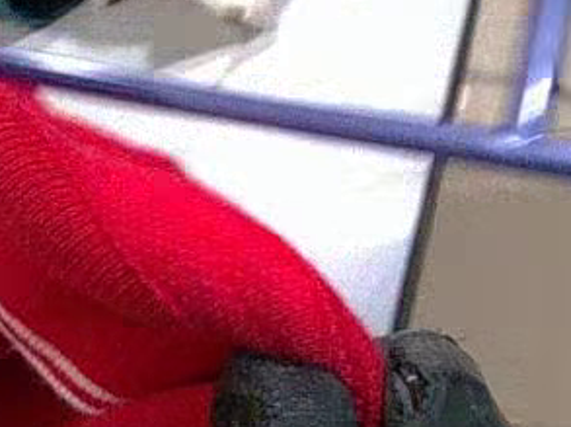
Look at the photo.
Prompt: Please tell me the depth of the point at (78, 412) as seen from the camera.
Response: 4.5 in

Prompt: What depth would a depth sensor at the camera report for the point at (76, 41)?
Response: 17.2 in

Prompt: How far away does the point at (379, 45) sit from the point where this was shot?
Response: 14.1 in

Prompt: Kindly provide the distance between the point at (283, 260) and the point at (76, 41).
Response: 15.2 in

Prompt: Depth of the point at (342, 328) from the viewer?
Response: 3.0 in

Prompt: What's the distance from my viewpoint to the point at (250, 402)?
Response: 2.8 in

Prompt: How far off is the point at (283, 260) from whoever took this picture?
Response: 3.1 in

